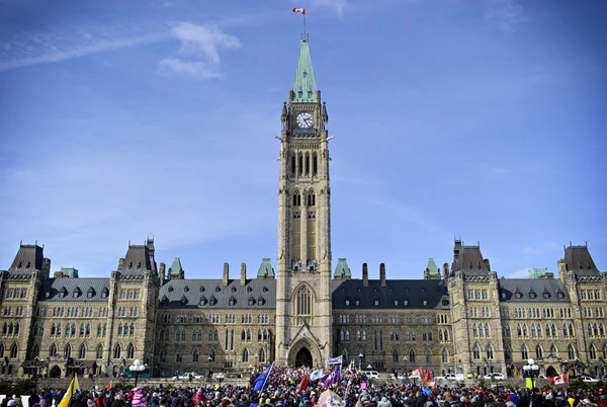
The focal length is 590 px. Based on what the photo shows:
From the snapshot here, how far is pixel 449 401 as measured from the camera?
2189 cm

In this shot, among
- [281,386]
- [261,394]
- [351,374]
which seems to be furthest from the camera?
[351,374]

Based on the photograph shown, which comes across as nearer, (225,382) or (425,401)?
(425,401)

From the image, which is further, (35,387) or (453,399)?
(35,387)

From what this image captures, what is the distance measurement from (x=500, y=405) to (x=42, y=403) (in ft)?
58.1

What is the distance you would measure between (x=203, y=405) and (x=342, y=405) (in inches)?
231

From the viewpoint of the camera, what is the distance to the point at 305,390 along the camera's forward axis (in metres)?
33.3

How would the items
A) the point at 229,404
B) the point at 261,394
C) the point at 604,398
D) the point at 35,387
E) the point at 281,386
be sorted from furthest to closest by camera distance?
the point at 35,387, the point at 281,386, the point at 261,394, the point at 604,398, the point at 229,404

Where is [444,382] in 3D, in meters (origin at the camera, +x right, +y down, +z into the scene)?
(17.18, 21.74, 71.62)

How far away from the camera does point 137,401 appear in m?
22.7

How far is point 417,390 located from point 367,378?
3459 centimetres

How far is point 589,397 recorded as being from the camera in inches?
1109

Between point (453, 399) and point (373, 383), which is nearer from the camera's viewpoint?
point (453, 399)

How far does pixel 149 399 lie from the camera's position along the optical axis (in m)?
30.2

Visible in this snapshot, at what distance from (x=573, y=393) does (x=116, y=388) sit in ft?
131

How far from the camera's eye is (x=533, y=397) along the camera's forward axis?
22859 millimetres

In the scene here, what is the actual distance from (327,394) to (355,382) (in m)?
30.6

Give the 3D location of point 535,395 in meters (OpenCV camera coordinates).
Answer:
(9.14, 7.54, 23.16)

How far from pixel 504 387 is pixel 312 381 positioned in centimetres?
2304

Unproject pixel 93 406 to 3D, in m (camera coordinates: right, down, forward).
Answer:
(-8.38, 8.10, 23.50)

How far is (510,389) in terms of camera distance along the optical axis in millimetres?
45438

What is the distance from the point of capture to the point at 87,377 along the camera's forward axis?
7925cm

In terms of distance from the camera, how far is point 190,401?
25828 millimetres
